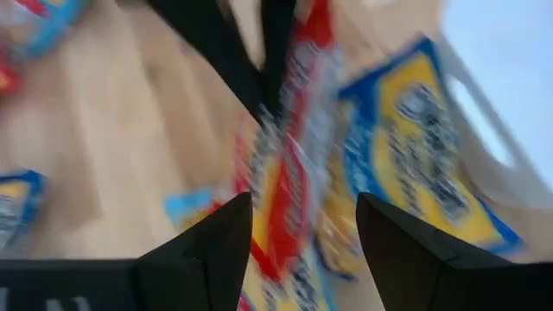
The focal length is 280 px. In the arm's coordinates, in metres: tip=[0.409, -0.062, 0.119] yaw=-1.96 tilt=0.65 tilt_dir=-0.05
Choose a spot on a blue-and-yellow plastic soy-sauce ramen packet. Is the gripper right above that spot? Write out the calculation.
Blue-and-yellow plastic soy-sauce ramen packet: pixel (392, 161)
Spot straight below the gripper: (315, 209)
Gap right in the image: about 0.044 m
Gap up in the image: about 0.032 m
Image right, in the arm's axes = (cos(yaw), sin(yaw)) = (cos(-1.96), sin(-1.96)) = (-0.379, -0.925)
Image up, in the arm's axes = (-sin(yaw), cos(yaw)) = (0.925, -0.379)
Move = gap right * image right + gap up * image up = 0.044 * (-0.379, -0.925) + 0.032 * (0.925, -0.379) = (0.013, -0.053) m
New position = tip + move = (0.409, -0.062) + (0.013, -0.053) = (0.422, -0.115) m
Distance to move = sqrt(0.013^2 + (-0.053)^2) = 0.055 m
Lined up (within 0.02 m)? 0.055 >= 0.02, so no
